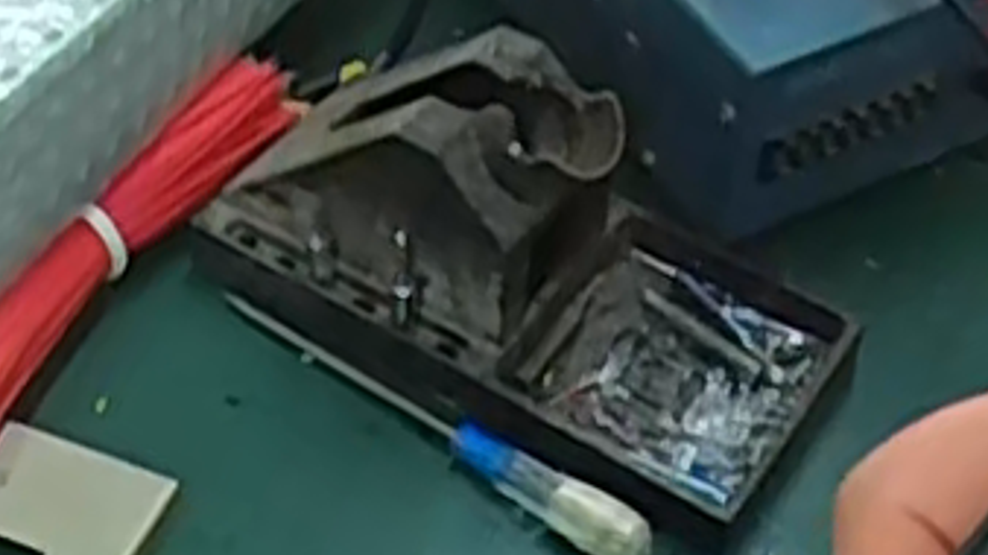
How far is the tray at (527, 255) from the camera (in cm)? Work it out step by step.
Endpoints: (304, 113), (800, 438)
True size: about 14.5 cm
Size in pixels = sqrt((800 - 304)^2 + (438 - 113)^2) = 593 px
Focal length: about 1630 px
Distance = focal length * true size / size in pixels = 1630 * 14.5 / 593 = 39.9 cm
